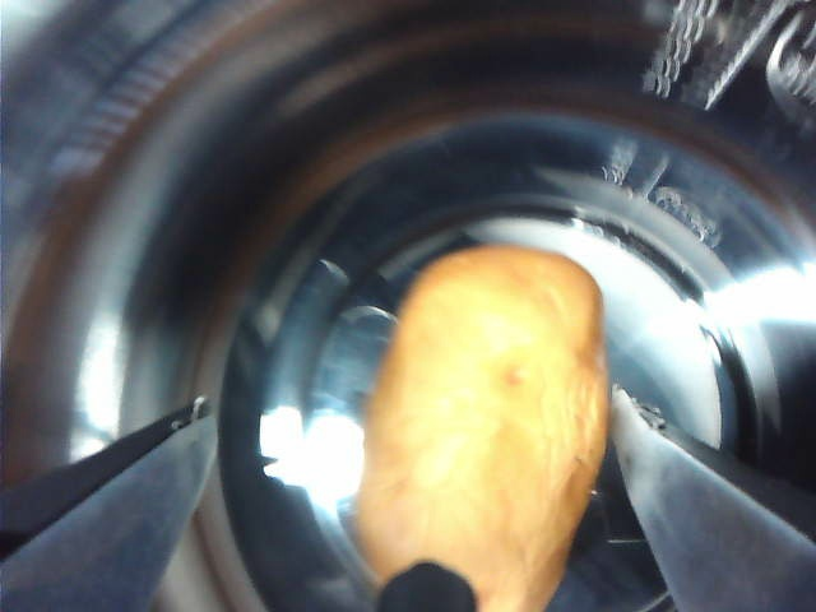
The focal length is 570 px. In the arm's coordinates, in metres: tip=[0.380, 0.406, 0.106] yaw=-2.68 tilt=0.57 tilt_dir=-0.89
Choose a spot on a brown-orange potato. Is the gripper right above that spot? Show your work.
Brown-orange potato: pixel (491, 408)
Where the gripper would land: (417, 415)
Offset right in the image: about 0.017 m
Offset up in the image: about 0.002 m
Image right, in the arm's axes = (cos(yaw), sin(yaw)) = (cos(-2.68), sin(-2.68)) = (-0.895, -0.445)
Image up, in the arm's axes = (-sin(yaw), cos(yaw)) = (0.445, -0.895)
Move = offset right * image right + offset up * image up = 0.017 * (-0.895, -0.445) + 0.002 * (0.445, -0.895) = (-0.014, -0.009) m
Target = tip + move = (0.380, 0.406) + (-0.014, -0.009) = (0.366, 0.397) m
Length of the move = sqrt((-0.014)^2 + (-0.009)^2) = 0.017 m
Lined up (within 0.02 m)? 0.017 < 0.02, so yes
